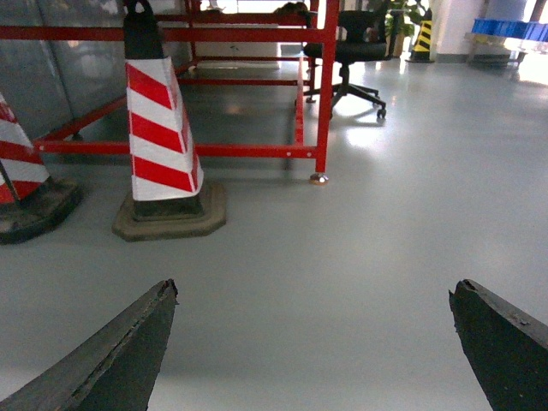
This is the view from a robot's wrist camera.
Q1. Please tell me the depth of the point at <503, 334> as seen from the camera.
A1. 3.2in

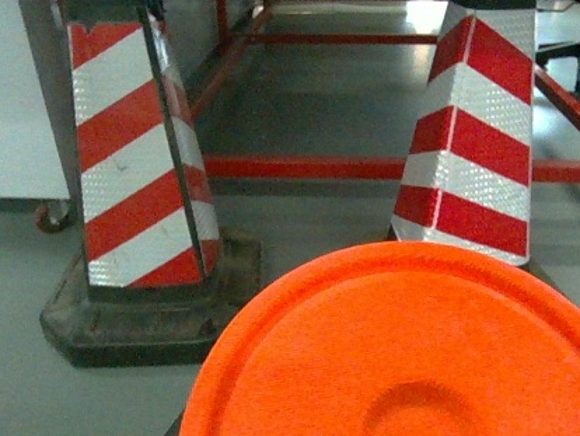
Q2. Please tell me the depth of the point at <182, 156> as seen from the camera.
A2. 35.0in

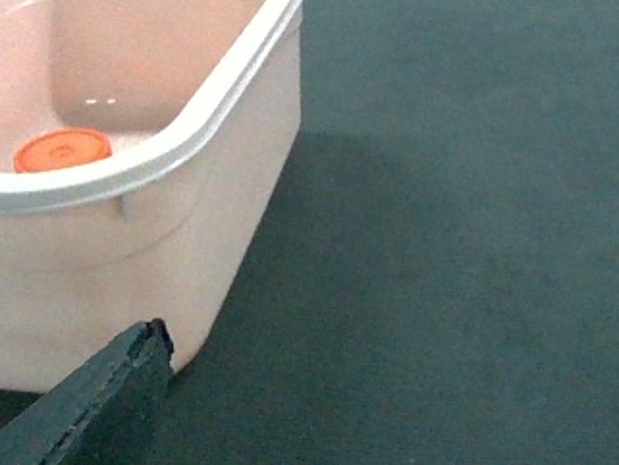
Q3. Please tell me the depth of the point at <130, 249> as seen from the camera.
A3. 12.5in

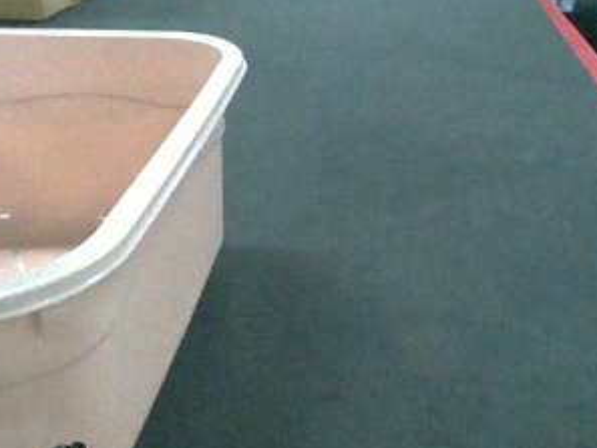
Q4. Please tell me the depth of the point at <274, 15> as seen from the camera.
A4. 50.3in

